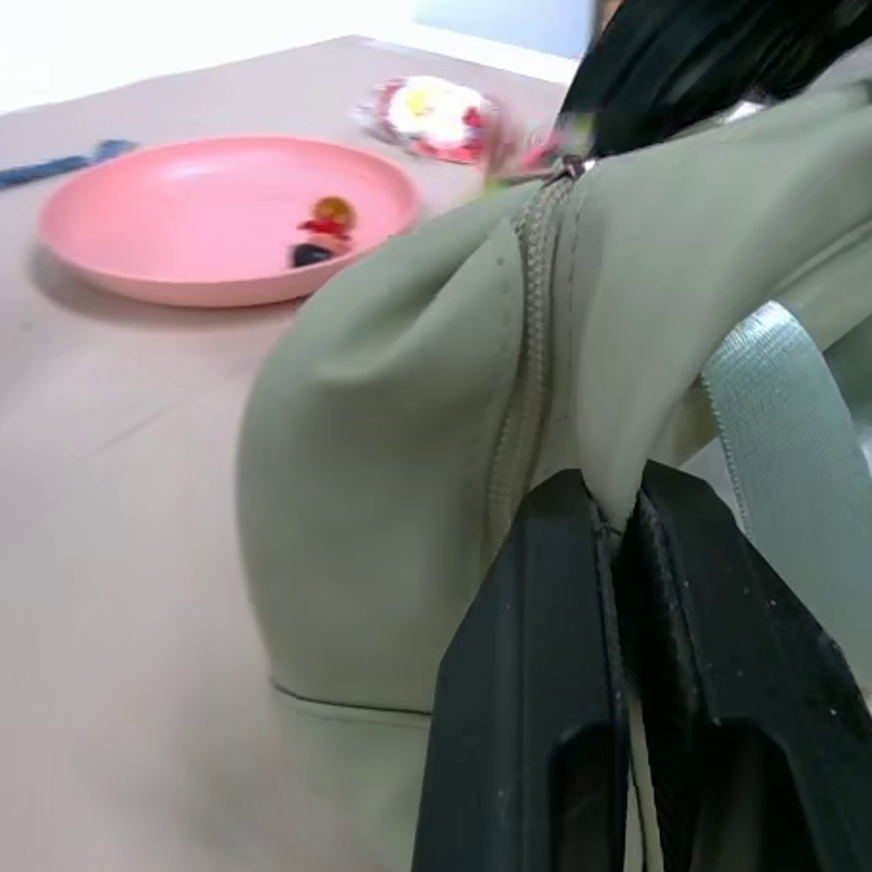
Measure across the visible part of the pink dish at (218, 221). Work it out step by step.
Real size ≈ 19.5 cm
Endpoints: (40, 232), (416, 210)
Apparent size = √((416 − 40)² + (232 − 210)²) = 377 px
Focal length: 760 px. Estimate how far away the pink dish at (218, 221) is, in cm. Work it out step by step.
Distance = focal length × real size / apparent size = 760 × 19.5 / 377 = 39.3 cm
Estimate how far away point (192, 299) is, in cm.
35.6
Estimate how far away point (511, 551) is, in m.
0.074
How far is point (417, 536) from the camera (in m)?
0.116
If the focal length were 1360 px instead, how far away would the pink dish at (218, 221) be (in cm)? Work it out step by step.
Distance = focal length × real size / apparent size = 1360 × 19.5 / 377 = 70.3 cm
